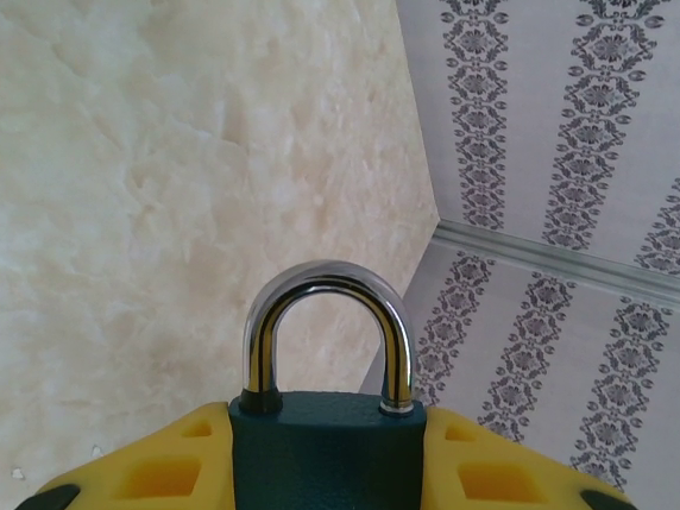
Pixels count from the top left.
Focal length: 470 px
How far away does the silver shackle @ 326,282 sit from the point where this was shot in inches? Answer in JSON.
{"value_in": 3.2}

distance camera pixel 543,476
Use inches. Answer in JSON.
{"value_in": 2.7}

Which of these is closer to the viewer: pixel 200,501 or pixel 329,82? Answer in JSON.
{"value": "pixel 200,501"}

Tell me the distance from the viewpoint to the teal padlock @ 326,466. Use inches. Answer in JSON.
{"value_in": 3.1}

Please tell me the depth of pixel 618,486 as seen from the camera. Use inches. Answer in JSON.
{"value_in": 24.7}

